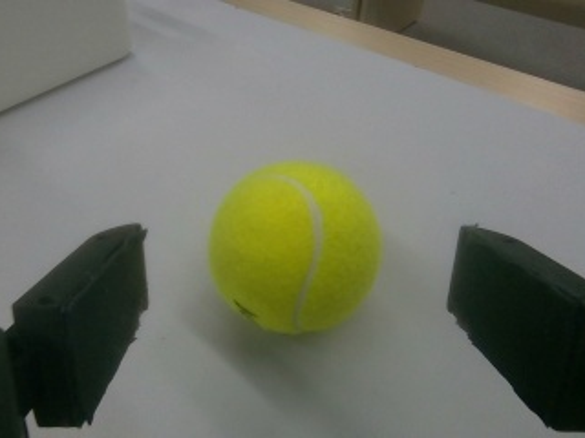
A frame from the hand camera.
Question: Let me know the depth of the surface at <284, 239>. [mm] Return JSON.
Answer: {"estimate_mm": 130}

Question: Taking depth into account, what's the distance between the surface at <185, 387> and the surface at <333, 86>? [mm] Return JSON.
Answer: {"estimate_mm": 243}

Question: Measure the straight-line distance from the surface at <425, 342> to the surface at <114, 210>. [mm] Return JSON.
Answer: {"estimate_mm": 169}

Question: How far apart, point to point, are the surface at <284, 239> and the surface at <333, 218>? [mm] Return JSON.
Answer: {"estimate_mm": 18}

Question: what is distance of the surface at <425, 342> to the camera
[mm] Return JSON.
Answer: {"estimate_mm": 175}

